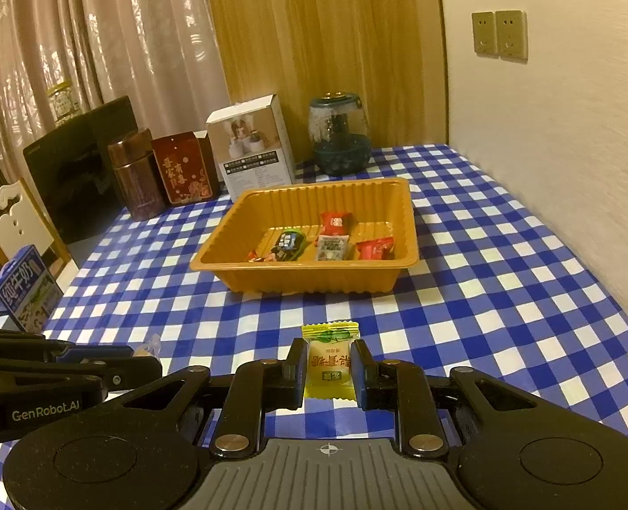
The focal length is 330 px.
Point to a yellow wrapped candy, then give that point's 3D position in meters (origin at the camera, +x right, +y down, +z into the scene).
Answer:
[330,356], at (0.007, 0.043, 0.137)

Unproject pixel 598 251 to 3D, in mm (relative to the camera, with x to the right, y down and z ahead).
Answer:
(374, -10, 318)

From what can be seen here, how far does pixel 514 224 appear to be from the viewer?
0.450 meters

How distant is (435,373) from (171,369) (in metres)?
0.292

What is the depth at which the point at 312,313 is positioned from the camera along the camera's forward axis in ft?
1.256

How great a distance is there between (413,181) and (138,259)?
544 mm

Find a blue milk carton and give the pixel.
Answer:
[24,292]

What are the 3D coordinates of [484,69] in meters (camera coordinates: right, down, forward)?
(0.320, -0.360, 0.501)

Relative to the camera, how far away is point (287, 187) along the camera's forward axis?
530 mm

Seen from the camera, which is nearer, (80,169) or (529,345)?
(529,345)

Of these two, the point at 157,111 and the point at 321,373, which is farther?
the point at 157,111

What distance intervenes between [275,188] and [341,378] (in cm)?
44.1

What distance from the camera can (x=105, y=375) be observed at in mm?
129

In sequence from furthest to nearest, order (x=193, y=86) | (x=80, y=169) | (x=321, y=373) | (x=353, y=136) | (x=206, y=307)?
1. (x=193, y=86)
2. (x=80, y=169)
3. (x=353, y=136)
4. (x=206, y=307)
5. (x=321, y=373)

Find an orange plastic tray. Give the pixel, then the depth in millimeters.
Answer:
(217,267), 381 millimeters

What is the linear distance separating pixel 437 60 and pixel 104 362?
81.4 centimetres

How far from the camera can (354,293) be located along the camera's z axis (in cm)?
39.6

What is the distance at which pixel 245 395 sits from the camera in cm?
7.4

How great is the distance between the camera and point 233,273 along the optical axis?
0.397m

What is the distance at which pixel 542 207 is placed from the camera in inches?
17.31
